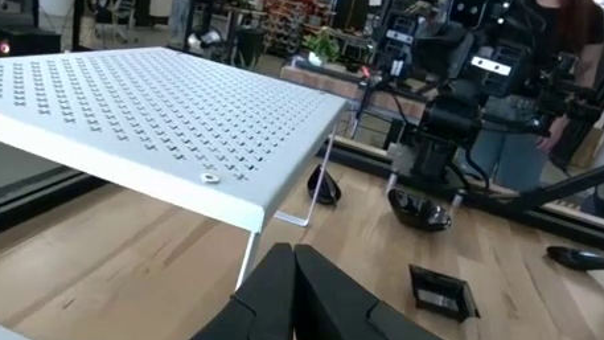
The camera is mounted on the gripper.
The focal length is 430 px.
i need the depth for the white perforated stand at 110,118 23.2 cm
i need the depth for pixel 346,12 386.6 cm
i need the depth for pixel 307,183 64.1 cm
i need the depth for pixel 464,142 72.0 cm
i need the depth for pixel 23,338 25.9 cm
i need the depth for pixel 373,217 59.6 cm
